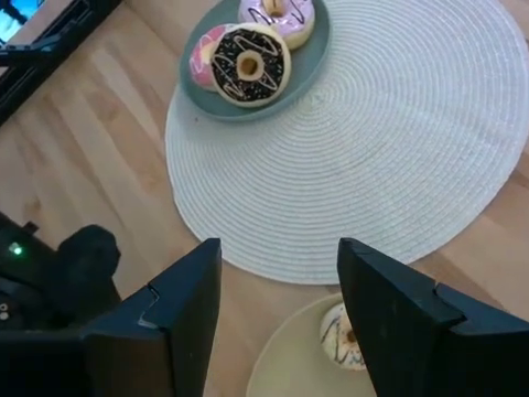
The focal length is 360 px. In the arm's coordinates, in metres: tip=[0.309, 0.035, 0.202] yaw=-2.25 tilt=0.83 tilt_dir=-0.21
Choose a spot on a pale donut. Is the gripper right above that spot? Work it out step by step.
Pale donut: at (338, 341)
Where the gripper would land: (380, 304)
Error right in the image ≈ -0.030 m
Error up in the image ≈ -0.027 m
Image right, in the arm's axes = (cos(yaw), sin(yaw)) = (cos(-2.25), sin(-2.25)) = (-0.628, -0.778)
Image up, in the arm's axes = (-sin(yaw), cos(yaw)) = (0.778, -0.628)
Move = error right × image right + error up × image up = -0.030 × (-0.628, -0.778) + (-0.027) × (0.778, -0.628) = (-0.002, 0.040) m
New position = tip + move = (0.309, 0.035) + (-0.002, 0.040) = (0.307, 0.075) m
Distance to move = √((-0.002)² + 0.040²) = 0.040 m
Lined up (within 0.02 m)? 0.040 ≥ 0.02, so no
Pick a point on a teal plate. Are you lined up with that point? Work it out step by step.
Teal plate: at (310, 55)
Where the gripper would land: (380, 304)
Error right in the image ≈ -0.042 m
Error up in the image ≈ 0.256 m
Image right, in the arm's axes = (cos(yaw), sin(yaw)) = (cos(-2.25), sin(-2.25)) = (-0.628, -0.778)
Image up, in the arm's axes = (-sin(yaw), cos(yaw)) = (0.778, -0.628)
Move = error right × image right + error up × image up = -0.042 × (-0.628, -0.778) + 0.256 × (0.778, -0.628) = (0.226, -0.128) m
New position = tip + move = (0.309, 0.035) + (0.226, -0.128) = (0.535, -0.093) m
Distance to move = √(0.226² + (-0.128)²) = 0.260 m
Lined up (within 0.02 m)? 0.260 ≥ 0.02, so no
